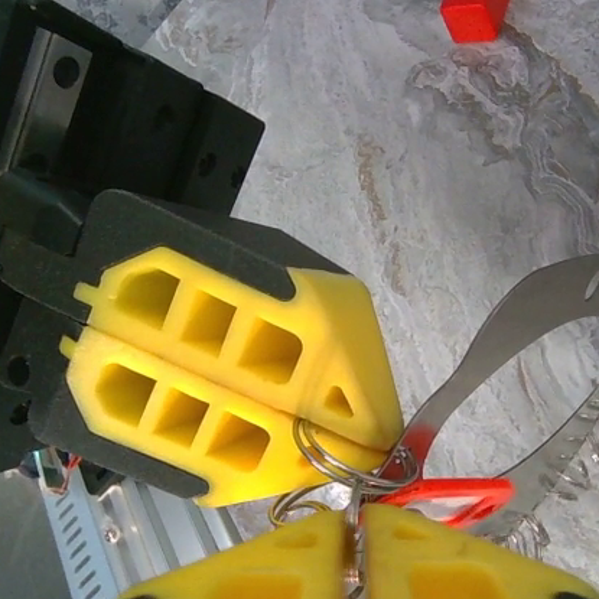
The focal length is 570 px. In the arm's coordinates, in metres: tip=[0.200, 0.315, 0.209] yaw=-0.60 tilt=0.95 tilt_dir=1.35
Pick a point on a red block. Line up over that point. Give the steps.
Red block: pixel (474, 3)
Going straight down, the gripper lands at: (557, 549)
Gap right in the image ≈ 0.008 m (measured in the arm's xy plane; from this camera angle, the point appears left of the landing spot)
Gap up in the image ≈ 0.296 m
Image right, in the arm's axes = (cos(yaw), sin(yaw)) = (cos(-0.60), sin(-0.60)) = (0.825, -0.565)
Image up, in the arm's axes = (-sin(yaw), cos(yaw)) = (0.565, 0.825)
Move = gap right · image right + gap up · image up = 0.008 · (0.825, -0.565) + 0.296 · (0.565, 0.825) = (0.174, 0.240) m
New position = tip + move = (0.200, 0.315) + (0.174, 0.240) = (0.374, 0.555) m
Length of the move = √(0.174² + 0.240²) = 0.296 m
Lined up already (within 0.02 m)? 0.296 ≥ 0.02, so no
